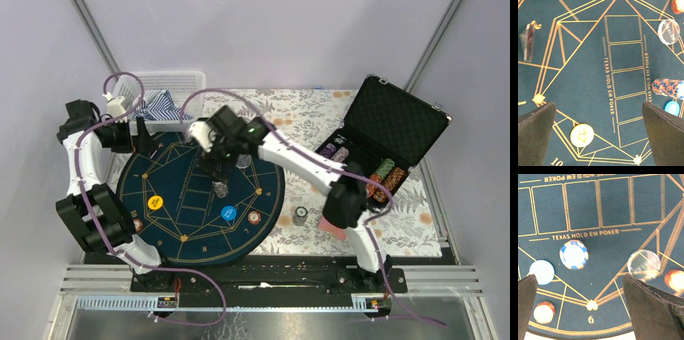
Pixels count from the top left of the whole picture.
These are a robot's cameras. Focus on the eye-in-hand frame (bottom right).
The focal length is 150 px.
The blue disc at pixel column 541, row 272 sits 17.2 cm from the gripper's fingertips.
